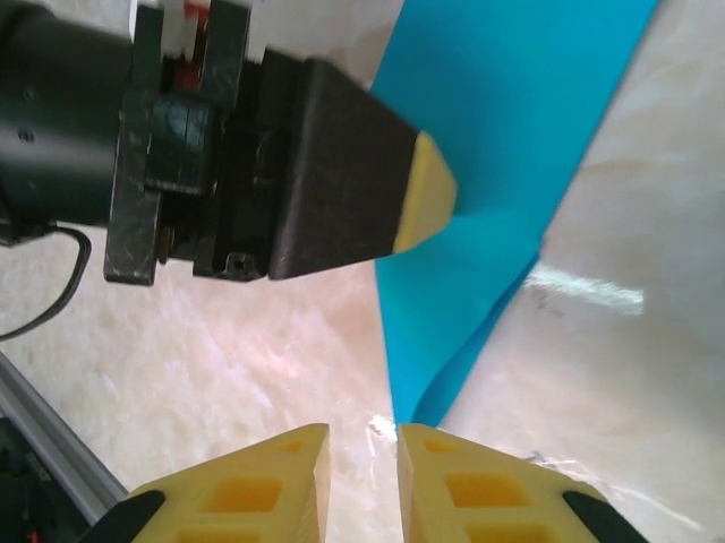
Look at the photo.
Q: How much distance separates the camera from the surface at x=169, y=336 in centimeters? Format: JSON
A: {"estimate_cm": 27.1}
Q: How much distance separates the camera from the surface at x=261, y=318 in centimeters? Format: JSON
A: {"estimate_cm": 22.6}
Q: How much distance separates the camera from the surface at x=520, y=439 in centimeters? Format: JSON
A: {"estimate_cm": 15.1}
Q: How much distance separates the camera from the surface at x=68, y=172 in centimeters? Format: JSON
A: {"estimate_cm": 10.1}
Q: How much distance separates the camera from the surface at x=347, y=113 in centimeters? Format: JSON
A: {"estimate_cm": 11.0}
